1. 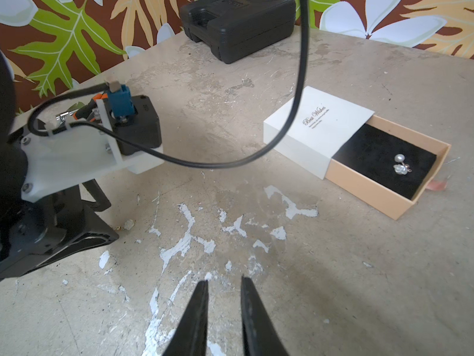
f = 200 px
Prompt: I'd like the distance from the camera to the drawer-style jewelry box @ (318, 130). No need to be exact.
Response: It's roughly 24 cm from the lens.

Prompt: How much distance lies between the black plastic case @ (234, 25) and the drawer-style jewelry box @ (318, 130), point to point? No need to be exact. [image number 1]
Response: 28 cm or so.

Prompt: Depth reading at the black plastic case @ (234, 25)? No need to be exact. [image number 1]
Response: It's about 38 cm away.

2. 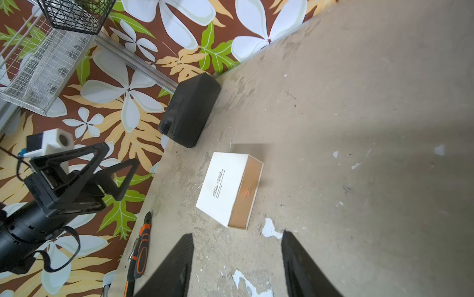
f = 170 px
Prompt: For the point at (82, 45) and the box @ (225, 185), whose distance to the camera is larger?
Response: It's the point at (82, 45).

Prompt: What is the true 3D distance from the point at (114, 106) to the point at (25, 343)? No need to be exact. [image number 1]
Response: Estimated: 22 cm.

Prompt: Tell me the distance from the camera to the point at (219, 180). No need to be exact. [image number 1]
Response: Roughly 25 cm from the viewpoint.

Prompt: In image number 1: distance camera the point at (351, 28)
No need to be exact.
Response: It's about 47 cm away.

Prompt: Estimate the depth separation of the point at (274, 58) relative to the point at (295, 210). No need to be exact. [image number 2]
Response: That's about 14 cm.

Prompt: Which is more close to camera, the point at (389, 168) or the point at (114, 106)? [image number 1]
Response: The point at (114, 106) is closer.

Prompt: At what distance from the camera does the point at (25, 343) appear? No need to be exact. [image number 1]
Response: The depth is 17 cm.

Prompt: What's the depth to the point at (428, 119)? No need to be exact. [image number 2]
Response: It's 14 cm away.

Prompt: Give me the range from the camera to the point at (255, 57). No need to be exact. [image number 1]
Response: The depth is 43 cm.

